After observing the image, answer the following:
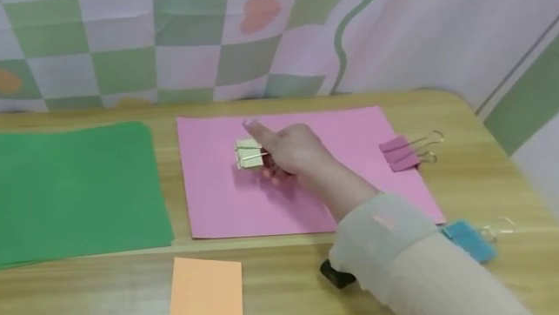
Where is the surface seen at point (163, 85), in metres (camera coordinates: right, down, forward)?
(-0.163, -0.118, 0.590)

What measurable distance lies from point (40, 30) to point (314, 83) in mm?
398

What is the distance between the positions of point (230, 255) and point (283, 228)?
0.078m

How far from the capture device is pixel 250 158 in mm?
509

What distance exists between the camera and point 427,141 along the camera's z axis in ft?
1.985

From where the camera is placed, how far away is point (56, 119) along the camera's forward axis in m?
0.583

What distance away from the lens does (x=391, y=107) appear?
2.266ft

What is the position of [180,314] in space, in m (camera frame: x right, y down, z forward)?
(-0.098, 0.181, 0.416)

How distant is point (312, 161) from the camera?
44.9cm

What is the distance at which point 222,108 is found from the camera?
25.00 inches

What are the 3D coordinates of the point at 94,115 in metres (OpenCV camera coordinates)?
(-0.276, -0.074, 0.591)

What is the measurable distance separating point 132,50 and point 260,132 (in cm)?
20.6

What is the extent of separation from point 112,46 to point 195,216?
0.862 feet

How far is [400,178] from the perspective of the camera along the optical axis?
594 millimetres

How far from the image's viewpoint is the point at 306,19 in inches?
21.99

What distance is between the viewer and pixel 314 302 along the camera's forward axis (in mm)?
464
